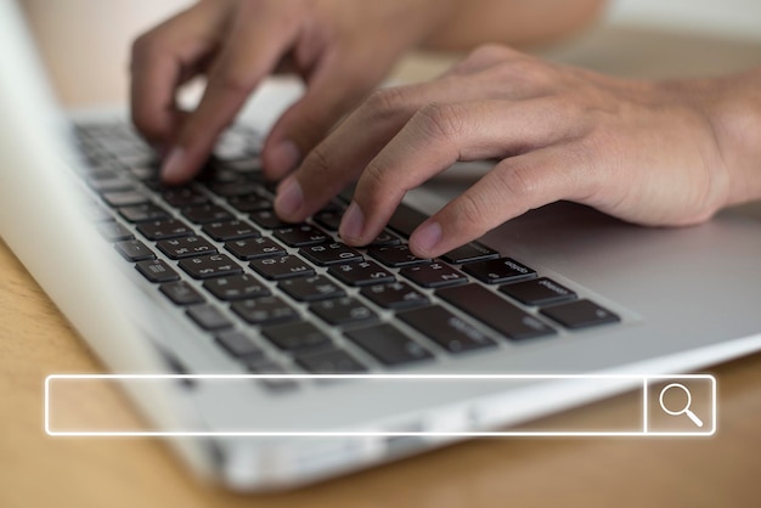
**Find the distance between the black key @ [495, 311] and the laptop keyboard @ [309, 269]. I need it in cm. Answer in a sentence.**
Measured point to point, the black key @ [495, 311] and the laptop keyboard @ [309, 269] are 6.4 centimetres apart.

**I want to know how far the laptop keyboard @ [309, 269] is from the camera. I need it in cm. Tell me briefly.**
The depth at the laptop keyboard @ [309, 269] is 41.4 centimetres.

